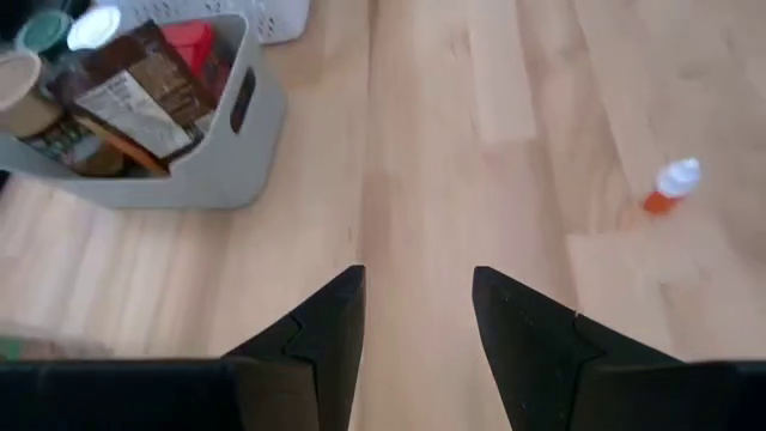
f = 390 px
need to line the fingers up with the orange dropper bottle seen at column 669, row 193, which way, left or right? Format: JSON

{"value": "right"}

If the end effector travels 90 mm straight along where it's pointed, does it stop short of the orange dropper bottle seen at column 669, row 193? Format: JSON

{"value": true}

